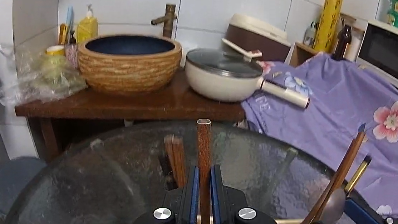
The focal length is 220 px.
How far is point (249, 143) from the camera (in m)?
0.586
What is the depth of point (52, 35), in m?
0.766
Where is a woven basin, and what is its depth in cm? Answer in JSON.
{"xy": [129, 64], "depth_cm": 59.2}
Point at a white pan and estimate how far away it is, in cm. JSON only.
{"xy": [224, 78], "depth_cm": 68.0}
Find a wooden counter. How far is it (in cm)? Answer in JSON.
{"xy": [120, 103], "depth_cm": 63.9}
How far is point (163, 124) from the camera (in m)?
0.591
